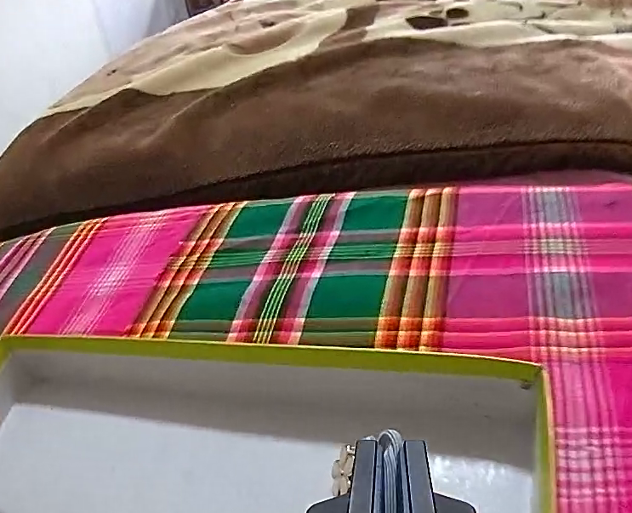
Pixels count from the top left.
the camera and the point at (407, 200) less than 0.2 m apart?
no
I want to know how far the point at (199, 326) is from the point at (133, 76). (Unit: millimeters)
approximately 769 mm
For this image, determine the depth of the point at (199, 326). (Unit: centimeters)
approximately 27.1 cm
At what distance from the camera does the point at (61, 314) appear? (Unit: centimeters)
approximately 32.0 cm
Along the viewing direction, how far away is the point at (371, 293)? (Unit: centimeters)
approximately 25.8 cm
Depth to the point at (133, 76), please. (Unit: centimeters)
approximately 88.6 cm
